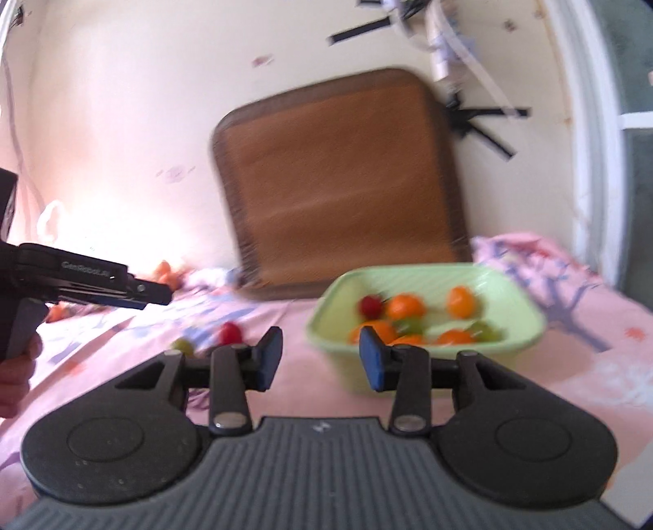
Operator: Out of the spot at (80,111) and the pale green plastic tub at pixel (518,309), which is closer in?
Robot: The pale green plastic tub at pixel (518,309) is the nearer one.
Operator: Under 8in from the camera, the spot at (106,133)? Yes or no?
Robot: No
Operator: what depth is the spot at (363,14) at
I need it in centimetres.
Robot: Around 38.1cm.
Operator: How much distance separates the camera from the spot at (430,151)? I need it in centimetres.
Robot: 41.6cm, roughly.
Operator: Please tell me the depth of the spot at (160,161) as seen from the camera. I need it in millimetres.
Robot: It's roughly 508mm from the lens.
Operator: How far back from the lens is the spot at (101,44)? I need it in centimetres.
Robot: 43.6cm or so.
